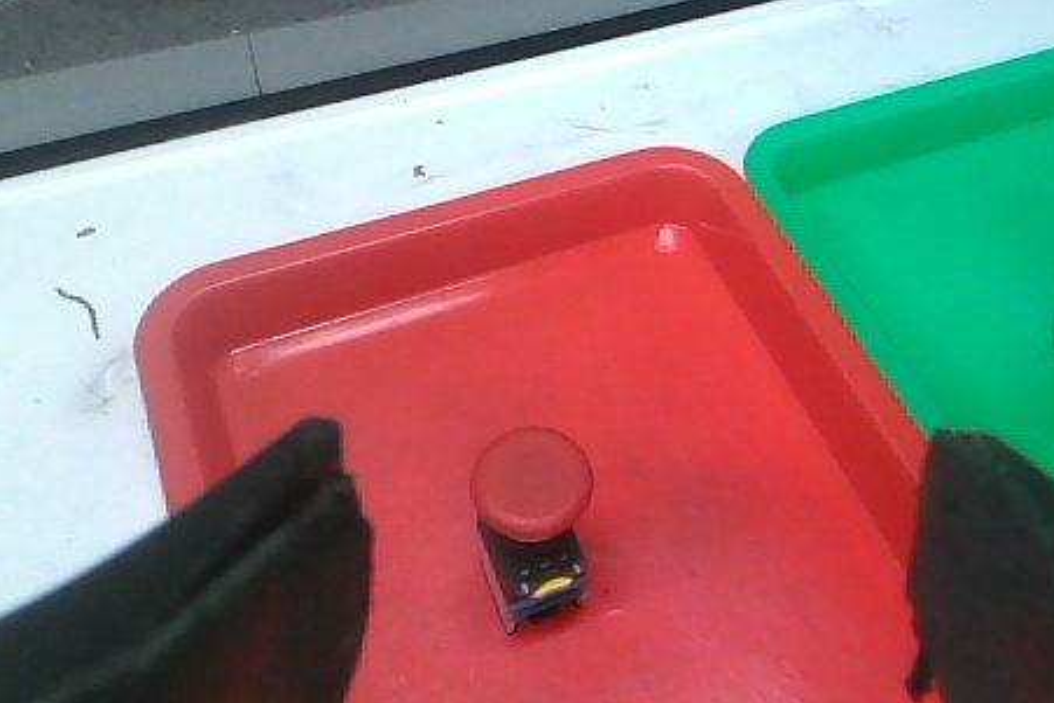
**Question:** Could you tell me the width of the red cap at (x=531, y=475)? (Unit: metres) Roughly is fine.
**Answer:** 0.04 metres wide.

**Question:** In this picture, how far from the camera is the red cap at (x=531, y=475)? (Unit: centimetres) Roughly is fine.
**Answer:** Its depth is about 36 centimetres.

